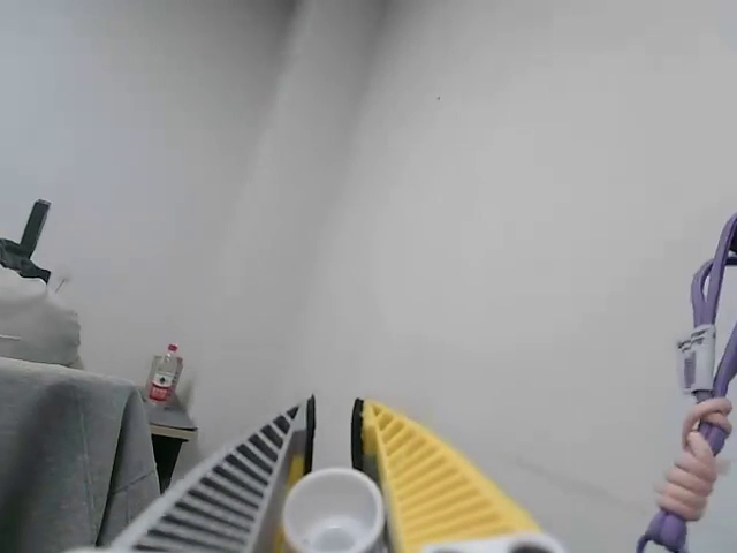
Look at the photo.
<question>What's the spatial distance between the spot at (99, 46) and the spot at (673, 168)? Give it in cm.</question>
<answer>Straight line: 181.0cm.</answer>
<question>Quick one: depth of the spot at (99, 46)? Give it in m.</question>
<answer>1.813m or so.</answer>
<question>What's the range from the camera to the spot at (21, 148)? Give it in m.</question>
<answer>It's roughly 1.702m from the lens.</answer>
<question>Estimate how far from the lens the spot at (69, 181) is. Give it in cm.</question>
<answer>Roughly 175.0cm from the viewpoint.</answer>
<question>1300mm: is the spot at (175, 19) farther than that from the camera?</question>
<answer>Yes.</answer>
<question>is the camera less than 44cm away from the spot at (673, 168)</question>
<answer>No.</answer>
